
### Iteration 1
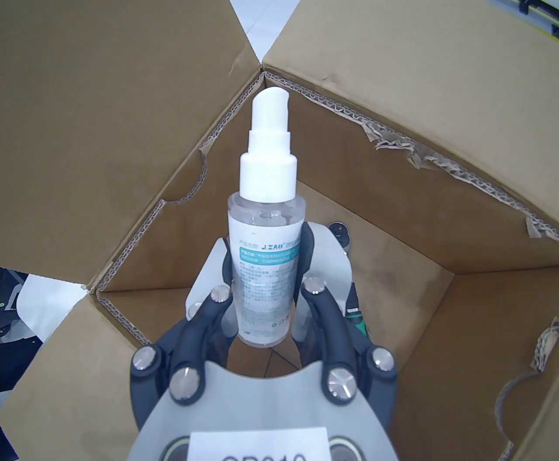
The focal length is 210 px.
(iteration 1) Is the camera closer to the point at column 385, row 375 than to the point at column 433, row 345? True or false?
true
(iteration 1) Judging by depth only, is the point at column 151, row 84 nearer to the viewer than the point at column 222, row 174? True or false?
true

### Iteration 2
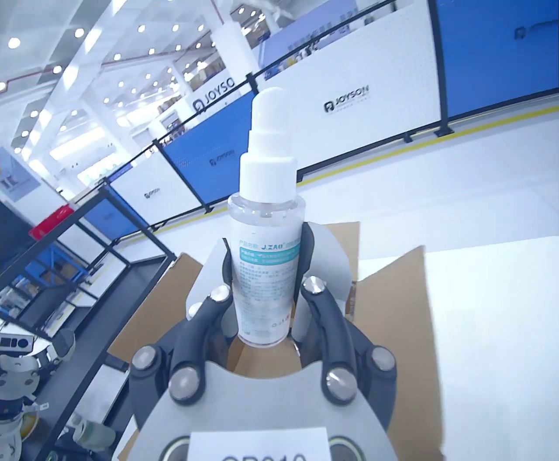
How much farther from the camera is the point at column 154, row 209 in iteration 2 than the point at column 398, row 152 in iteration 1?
129.2 inches
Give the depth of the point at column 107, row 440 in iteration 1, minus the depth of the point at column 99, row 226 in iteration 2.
-143.0 inches
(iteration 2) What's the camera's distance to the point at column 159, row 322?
15.3 inches
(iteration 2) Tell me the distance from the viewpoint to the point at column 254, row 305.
4.4 inches
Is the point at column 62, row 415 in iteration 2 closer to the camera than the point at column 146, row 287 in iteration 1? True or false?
false
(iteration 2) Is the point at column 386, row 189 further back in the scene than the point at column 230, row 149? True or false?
false
